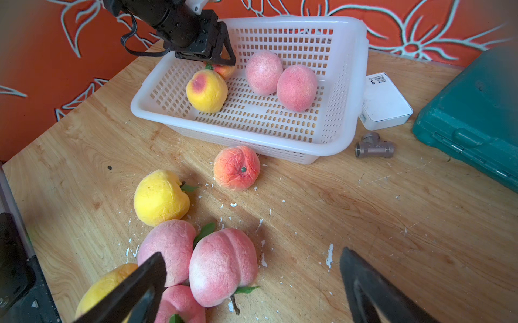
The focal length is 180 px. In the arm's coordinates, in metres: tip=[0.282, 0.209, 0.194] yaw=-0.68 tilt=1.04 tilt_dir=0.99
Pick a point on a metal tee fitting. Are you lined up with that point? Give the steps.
Metal tee fitting: at (374, 146)
Spot straight below the gripper: (277, 273)
Gap right in the picture ≈ 0.160 m
Gap up in the picture ≈ 0.157 m
Picture right, in the arm's axes = (cos(yaw), sin(yaw)) = (cos(-0.68), sin(-0.68)) = (0.778, -0.629)
Picture up, in the arm's axes = (-sin(yaw), cos(yaw)) = (0.629, 0.778)
Move = gap right × picture right + gap up × picture up = 0.160 × (0.778, -0.629) + 0.157 × (0.629, 0.778) = (0.223, 0.022) m
Goal = tip + move = (0.282, 0.209) + (0.223, 0.022) = (0.505, 0.231) m
Distance to move = √(0.223² + 0.022²) = 0.224 m
Lined up (within 0.02 m)? 0.224 ≥ 0.02, so no
